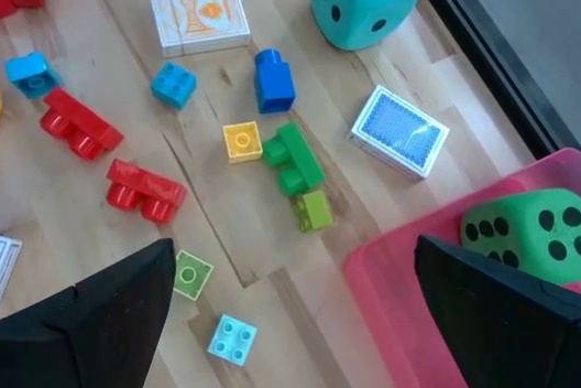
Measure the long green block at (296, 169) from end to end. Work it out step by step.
Physical span ≈ 6.0 cm
Edges: (276, 135), (307, 189)
Span in the image = √((307 - 276)² + (189 - 135)²) = 62 px
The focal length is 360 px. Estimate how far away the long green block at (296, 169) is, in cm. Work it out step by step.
Distance from the camera = focal length × physical span / span in the image = 360 × 6.0 / 62 = 34.8 cm
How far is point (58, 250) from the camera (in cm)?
31.2
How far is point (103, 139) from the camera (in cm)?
31.1
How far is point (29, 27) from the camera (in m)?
0.355
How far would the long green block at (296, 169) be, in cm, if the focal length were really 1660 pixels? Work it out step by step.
Distance from the camera = focal length × physical span / span in the image = 1660 × 6.0 / 62 = 160.6 cm
